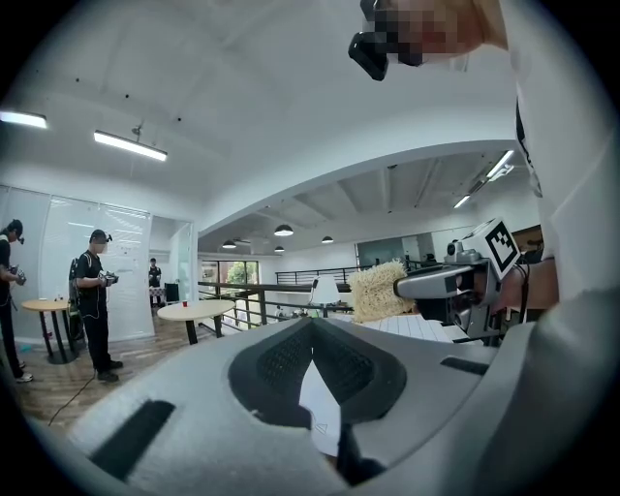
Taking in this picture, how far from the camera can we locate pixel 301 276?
8.144 m

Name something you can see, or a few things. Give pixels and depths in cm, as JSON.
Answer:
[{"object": "scrubber", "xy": [378, 292], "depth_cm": 17.9}]

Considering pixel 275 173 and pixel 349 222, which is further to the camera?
pixel 349 222

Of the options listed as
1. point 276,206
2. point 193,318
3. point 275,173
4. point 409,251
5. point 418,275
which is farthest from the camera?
point 409,251

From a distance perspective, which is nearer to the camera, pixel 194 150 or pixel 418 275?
pixel 418 275

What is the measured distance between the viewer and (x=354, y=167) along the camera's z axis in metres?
1.396

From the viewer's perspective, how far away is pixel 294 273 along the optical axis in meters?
8.333

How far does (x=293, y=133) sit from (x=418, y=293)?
236.3 cm

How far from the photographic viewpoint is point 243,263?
301.34 inches

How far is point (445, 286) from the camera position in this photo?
135 mm

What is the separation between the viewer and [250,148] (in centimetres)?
222.6

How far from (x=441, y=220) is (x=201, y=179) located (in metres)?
8.902

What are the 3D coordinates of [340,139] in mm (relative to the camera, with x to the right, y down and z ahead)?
(338, -1206, 1432)

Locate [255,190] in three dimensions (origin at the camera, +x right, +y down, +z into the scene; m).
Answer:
(-0.825, -0.833, 2.029)

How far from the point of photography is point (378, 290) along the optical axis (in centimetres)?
18.0

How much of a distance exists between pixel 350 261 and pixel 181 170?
7.201 meters

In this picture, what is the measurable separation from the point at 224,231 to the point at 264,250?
2.121m

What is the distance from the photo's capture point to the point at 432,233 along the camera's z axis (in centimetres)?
547.7
